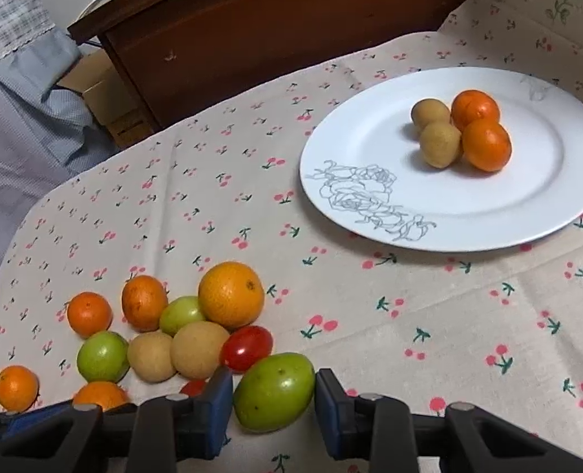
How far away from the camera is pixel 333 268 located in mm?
222

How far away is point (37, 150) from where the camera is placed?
0.575 metres

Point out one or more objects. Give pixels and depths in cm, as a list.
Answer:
- green fruit (275, 397): 13.3 cm

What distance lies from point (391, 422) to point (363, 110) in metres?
0.269

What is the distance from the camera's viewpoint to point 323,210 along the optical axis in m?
0.235

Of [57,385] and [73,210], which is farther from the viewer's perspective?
[73,210]

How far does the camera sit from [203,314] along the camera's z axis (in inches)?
8.22

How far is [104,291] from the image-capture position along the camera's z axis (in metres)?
0.279

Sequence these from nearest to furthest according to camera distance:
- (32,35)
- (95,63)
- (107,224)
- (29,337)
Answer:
(29,337) < (107,224) < (32,35) < (95,63)

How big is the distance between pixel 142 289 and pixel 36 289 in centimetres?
16.7

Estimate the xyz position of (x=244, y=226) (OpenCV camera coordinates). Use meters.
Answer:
(-0.030, -0.007, 0.276)

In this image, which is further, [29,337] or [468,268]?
[29,337]

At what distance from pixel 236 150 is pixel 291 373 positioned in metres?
0.248

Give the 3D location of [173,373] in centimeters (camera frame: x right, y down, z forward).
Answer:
(-6.0, 6.9, 20.0)

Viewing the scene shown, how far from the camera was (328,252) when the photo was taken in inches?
9.16

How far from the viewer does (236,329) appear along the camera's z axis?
0.205 m

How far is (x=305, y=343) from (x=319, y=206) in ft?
0.267

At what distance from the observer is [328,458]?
148 millimetres
